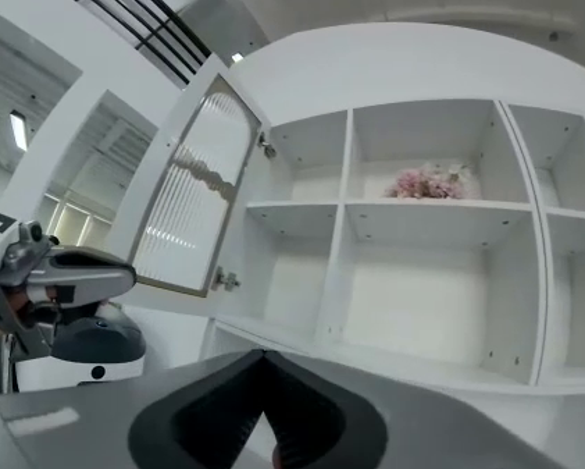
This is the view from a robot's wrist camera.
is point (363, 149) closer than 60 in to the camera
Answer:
yes
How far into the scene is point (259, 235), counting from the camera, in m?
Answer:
I'd say 0.634 m.
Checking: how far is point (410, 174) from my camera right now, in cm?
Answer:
I'd say 42.6 cm.
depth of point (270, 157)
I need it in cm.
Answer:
The camera is 67.8 cm from point (270, 157).
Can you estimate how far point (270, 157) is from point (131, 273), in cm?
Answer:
It's about 59.4 cm.
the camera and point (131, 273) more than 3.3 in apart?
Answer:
yes
